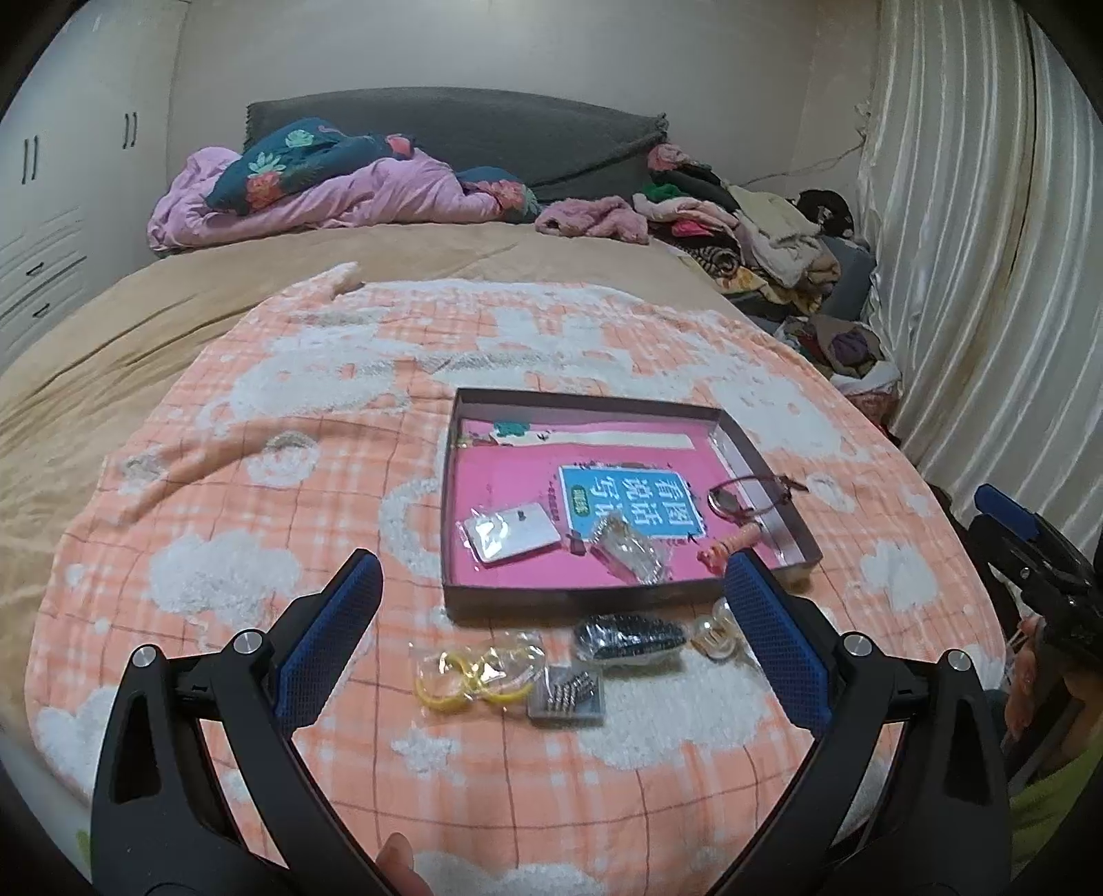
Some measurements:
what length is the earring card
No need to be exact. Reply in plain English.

The estimate for the length of the earring card is 69 mm.

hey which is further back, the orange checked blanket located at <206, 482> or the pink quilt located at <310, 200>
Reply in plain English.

Between the orange checked blanket and the pink quilt, the one lying at greater depth is the pink quilt.

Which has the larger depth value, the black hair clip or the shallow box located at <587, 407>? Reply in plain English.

Between the black hair clip and the shallow box located at <587, 407>, the more distant from the lens is the shallow box.

